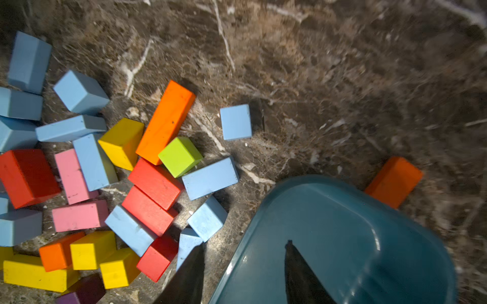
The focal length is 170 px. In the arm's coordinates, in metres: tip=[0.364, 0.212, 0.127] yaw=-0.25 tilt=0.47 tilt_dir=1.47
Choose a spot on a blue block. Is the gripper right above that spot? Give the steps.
Blue block: pixel (215, 176)
Where the gripper would land: (249, 200)
Gap right in the image ≈ -0.037 m
Gap up in the image ≈ 0.029 m
Image right, in the arm's axes = (cos(yaw), sin(yaw)) = (cos(-0.25), sin(-0.25)) = (0.969, -0.247)
Image up, in the arm's axes = (-sin(yaw), cos(yaw)) = (0.247, 0.969)
Move = gap right × image right + gap up × image up = -0.037 × (0.969, -0.247) + 0.029 × (0.247, 0.969) = (-0.029, 0.037) m
Target = tip + move = (0.364, 0.212) + (-0.029, 0.037) = (0.335, 0.249) m
Length of the move = √((-0.029)² + 0.037²) = 0.047 m
Lined up (within 0.02 m)? 0.047 ≥ 0.02, so no
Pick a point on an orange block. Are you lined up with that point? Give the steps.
Orange block: pixel (178, 98)
Where the gripper would land: (249, 200)
Gap right in the image ≈ -0.079 m
Gap up in the image ≈ 0.111 m
Image right, in the arm's axes = (cos(yaw), sin(yaw)) = (cos(-0.25), sin(-0.25)) = (0.969, -0.247)
Image up, in the arm's axes = (-sin(yaw), cos(yaw)) = (0.247, 0.969)
Move = gap right × image right + gap up × image up = -0.079 × (0.969, -0.247) + 0.111 × (0.247, 0.969) = (-0.049, 0.127) m
Target = tip + move = (0.364, 0.212) + (-0.049, 0.127) = (0.315, 0.339) m
Length of the move = √((-0.049)² + 0.127²) = 0.136 m
Lined up (within 0.02 m)? 0.136 ≥ 0.02, so no
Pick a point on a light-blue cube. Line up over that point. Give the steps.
Light-blue cube: pixel (82, 94)
Where the gripper would land: (249, 200)
Gap right in the image ≈ -0.181 m
Gap up in the image ≈ 0.113 m
Image right, in the arm's axes = (cos(yaw), sin(yaw)) = (cos(-0.25), sin(-0.25)) = (0.969, -0.247)
Image up, in the arm's axes = (-sin(yaw), cos(yaw)) = (0.247, 0.969)
Move = gap right × image right + gap up × image up = -0.181 × (0.969, -0.247) + 0.113 × (0.247, 0.969) = (-0.147, 0.154) m
Target = tip + move = (0.364, 0.212) + (-0.147, 0.154) = (0.217, 0.366) m
Length of the move = √((-0.147)² + 0.154²) = 0.213 m
Lined up to begin with (within 0.02 m)? 0.213 ≥ 0.02, so no
